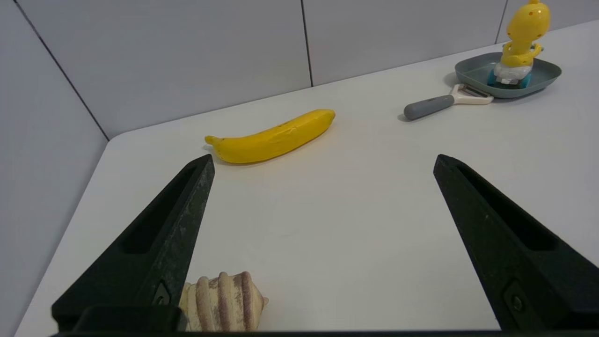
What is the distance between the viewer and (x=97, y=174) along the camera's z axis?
18.92 inches

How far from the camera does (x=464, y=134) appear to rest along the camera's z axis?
41.4cm

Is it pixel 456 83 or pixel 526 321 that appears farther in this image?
pixel 456 83

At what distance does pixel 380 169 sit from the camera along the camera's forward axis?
15.27 inches

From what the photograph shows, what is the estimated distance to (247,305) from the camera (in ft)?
0.784

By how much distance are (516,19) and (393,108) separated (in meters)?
0.209

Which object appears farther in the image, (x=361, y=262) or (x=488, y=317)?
(x=361, y=262)

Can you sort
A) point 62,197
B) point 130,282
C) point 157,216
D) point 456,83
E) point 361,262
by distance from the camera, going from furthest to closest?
point 456,83 → point 62,197 → point 361,262 → point 157,216 → point 130,282

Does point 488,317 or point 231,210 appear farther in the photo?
point 231,210

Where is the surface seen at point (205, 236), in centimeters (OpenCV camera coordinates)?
(-10.7, 7.6, 34.6)

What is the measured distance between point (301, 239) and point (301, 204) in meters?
0.051

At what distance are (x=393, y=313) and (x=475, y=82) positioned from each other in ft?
1.304

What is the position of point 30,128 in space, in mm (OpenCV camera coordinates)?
(-347, -54, 385)

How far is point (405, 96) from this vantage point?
0.519 meters

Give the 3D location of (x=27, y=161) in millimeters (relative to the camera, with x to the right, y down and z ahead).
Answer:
(-333, -11, 366)

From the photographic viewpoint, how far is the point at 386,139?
1.421 feet

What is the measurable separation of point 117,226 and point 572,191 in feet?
1.725

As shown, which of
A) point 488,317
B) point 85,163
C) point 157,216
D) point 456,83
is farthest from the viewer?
point 456,83

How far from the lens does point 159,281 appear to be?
0.074 m

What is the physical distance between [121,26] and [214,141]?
24.2 cm

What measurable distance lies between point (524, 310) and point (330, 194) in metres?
0.294

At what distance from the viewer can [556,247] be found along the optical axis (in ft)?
0.248

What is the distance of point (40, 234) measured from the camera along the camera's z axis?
0.356 m
